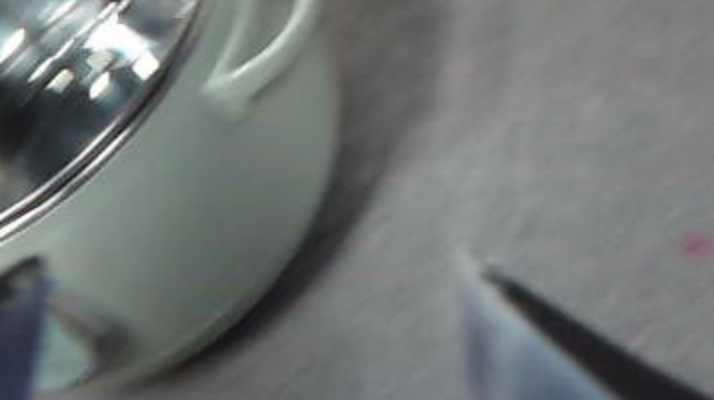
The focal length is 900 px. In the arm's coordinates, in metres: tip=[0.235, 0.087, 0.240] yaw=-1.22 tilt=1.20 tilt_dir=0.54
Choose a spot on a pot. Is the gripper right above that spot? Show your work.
Pot: at (67, 77)
Where the gripper would land: below the image
Error right in the image: about -0.197 m
Error up in the image: about 0.286 m
Image right, in the arm's axes = (cos(yaw), sin(yaw)) = (cos(-1.22), sin(-1.22)) = (0.344, -0.939)
Image up, in the arm's axes = (-sin(yaw), cos(yaw)) = (0.939, 0.344)
Move = error right * image right + error up * image up = -0.197 * (0.344, -0.939) + 0.286 * (0.939, 0.344) = (0.201, 0.283) m
Target = tip + move = (0.235, 0.087) + (0.201, 0.283) = (0.436, 0.370) m
Distance to move = sqrt(0.201^2 + 0.283^2) = 0.347 m
Lined up (within 0.02 m)? 0.347 >= 0.02, so no
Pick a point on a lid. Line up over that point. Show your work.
Lid: at (9, 35)
Where the gripper would land: below the image
Error right in the image: about -0.209 m
Error up in the image: about 0.290 m
Image right, in the arm's axes = (cos(yaw), sin(yaw)) = (cos(-1.22), sin(-1.22)) = (0.344, -0.939)
Image up, in the arm's axes = (-sin(yaw), cos(yaw)) = (0.939, 0.344)
Move = error right * image right + error up * image up = -0.209 * (0.344, -0.939) + 0.290 * (0.939, 0.344) = (0.200, 0.296) m
Target = tip + move = (0.235, 0.087) + (0.200, 0.296) = (0.435, 0.383) m
Distance to move = sqrt(0.200^2 + 0.296^2) = 0.357 m
Lined up before moving (within 0.02 m)? 0.357 >= 0.02, so no
